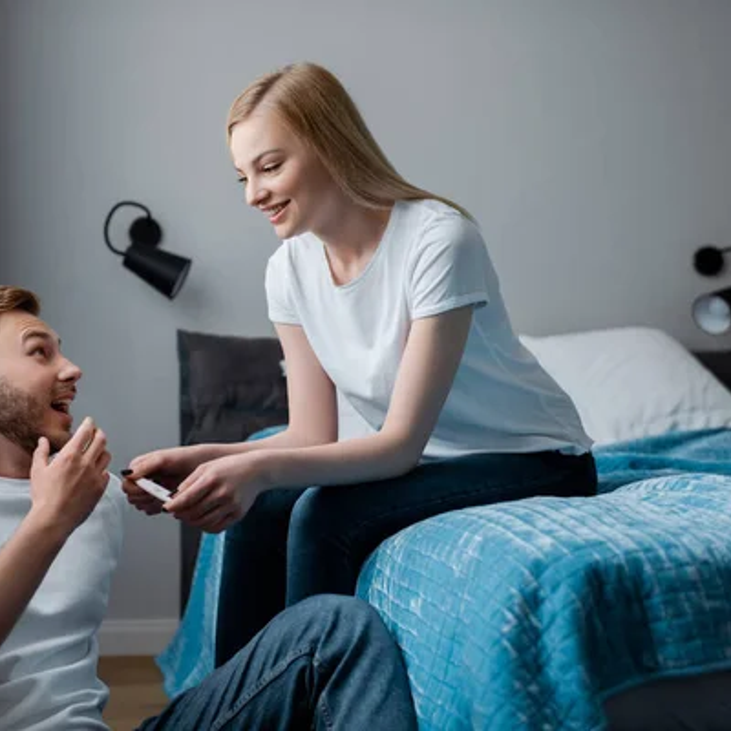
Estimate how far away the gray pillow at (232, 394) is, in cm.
294.3
